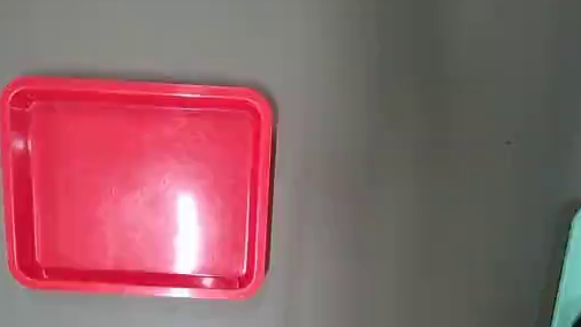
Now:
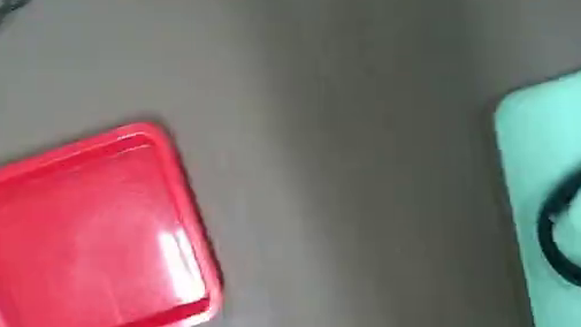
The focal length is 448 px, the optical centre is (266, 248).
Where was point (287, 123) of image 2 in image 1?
[385, 145]
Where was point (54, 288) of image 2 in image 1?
[103, 213]
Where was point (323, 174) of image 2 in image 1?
[400, 205]
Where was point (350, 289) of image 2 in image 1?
[380, 321]
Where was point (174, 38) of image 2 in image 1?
[314, 23]
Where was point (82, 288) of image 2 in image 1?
[130, 223]
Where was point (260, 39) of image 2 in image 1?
[393, 57]
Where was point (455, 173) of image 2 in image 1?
[518, 251]
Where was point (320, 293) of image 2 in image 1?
[351, 314]
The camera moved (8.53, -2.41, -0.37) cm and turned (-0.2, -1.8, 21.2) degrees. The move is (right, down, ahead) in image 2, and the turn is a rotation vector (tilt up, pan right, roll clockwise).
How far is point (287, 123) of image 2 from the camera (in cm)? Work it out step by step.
Match in image 1: (385, 145)
Lens distortion: small
Without the rotation = (385, 145) rotated by (0.2, 1.8, -21.2) degrees = (354, 104)
Disparity in x = 354 - 287 = 67 px
Pixels from centre = 354 - 266 = 88 px
Depth = (focal length * move right - pixels from centre * move ahead) / disparity = (448 * 8.53 - 88 * (-0.37)) / 67 = (3821.44 - (-32.56)) / 67 = 3854 / 67 = 57.5 cm
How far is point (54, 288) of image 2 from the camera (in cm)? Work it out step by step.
Match in image 1: (103, 213)
Lens distortion: small
Without the rotation = (103, 213) rotated by (0.2, 1.8, -21.2) degrees = (117, 270)
Disparity in x = 117 - 54 = 63 px
Pixels from centre = 117 - 266 = -149 px
Depth = (focal length * move right - pixels from centre * move ahead) / disparity = (448 * 8.53 - (-149) * (-0.37)) / 63 = (3821.44 - 55.13) / 63 = 3766.31 / 63 = 59.8 cm
